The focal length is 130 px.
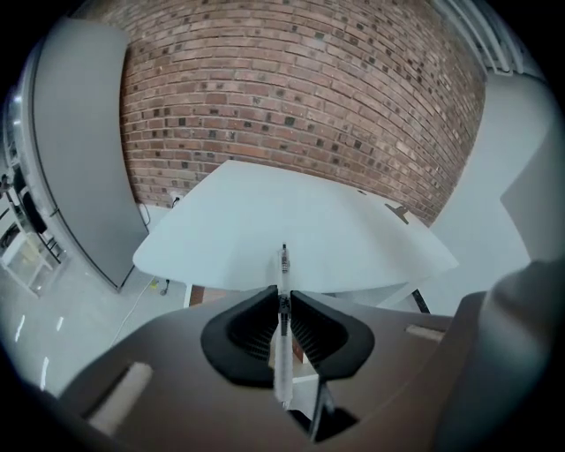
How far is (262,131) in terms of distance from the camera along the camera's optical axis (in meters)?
0.559

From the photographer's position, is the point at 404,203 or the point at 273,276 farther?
the point at 404,203

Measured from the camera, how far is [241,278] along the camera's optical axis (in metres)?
0.174

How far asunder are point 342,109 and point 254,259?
0.749m

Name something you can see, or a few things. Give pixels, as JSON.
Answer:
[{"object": "brick wall", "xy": [300, 96]}, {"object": "clear pen", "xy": [283, 274]}]

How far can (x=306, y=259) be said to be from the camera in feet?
0.759

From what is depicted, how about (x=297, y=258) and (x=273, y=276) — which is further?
(x=297, y=258)

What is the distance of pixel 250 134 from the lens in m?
0.562

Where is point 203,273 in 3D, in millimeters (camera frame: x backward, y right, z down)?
(-164, -109, 69)

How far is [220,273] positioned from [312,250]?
168 mm

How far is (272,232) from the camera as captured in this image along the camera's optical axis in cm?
26.5

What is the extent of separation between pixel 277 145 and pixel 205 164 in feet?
1.310

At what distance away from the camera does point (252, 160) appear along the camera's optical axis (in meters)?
0.639

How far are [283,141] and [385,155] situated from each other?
23.79 inches

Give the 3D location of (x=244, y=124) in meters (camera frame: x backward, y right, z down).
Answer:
(-0.529, -0.178, -0.468)

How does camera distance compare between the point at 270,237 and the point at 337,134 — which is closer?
the point at 270,237

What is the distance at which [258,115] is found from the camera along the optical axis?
51.0cm

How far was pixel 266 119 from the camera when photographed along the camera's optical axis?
52.5cm
